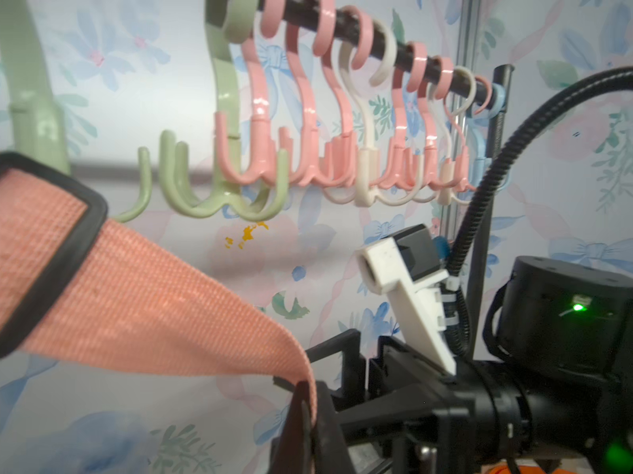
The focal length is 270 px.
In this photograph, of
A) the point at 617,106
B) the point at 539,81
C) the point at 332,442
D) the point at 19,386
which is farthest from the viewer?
the point at 539,81

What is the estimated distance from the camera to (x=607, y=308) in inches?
5.65

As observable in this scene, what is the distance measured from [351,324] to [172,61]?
52.3cm

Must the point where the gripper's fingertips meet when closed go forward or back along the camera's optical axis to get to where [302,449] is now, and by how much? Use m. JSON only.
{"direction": "back", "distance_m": 0.031}

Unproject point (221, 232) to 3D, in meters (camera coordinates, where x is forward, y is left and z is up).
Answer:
(0.381, 0.137, 0.006)

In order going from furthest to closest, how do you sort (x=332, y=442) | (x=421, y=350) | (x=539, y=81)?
(x=539, y=81), (x=421, y=350), (x=332, y=442)

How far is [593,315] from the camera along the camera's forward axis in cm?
14.6

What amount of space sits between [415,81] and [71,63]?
33.4cm

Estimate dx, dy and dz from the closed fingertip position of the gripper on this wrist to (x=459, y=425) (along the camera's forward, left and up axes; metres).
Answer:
(0.018, -0.062, -0.023)

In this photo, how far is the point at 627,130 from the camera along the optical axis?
49.0 centimetres

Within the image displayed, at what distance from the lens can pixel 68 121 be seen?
0.269 metres

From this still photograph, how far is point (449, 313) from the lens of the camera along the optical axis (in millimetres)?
184

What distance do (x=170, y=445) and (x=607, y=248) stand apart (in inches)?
32.52

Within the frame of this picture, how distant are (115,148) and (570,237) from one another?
2.646 ft

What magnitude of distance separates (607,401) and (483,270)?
0.218 metres

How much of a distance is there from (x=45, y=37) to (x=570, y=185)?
2.763ft

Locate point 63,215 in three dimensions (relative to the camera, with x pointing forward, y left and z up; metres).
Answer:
(0.071, 0.069, 0.006)

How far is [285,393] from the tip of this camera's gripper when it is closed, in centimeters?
45.6

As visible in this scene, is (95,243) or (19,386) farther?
(19,386)

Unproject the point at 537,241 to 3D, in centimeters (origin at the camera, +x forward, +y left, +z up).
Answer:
(60.8, -49.8, -1.0)

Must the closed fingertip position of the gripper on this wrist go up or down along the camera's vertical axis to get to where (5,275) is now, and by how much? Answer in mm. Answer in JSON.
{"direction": "up", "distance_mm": 43}

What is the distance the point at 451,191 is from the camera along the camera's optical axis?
10.46 inches

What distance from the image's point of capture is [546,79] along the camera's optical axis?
573 millimetres

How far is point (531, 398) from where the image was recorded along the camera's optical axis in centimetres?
15.9

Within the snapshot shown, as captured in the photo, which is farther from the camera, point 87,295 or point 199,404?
point 199,404

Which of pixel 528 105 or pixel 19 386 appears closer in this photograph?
pixel 19 386

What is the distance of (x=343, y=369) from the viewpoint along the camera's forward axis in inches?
8.74
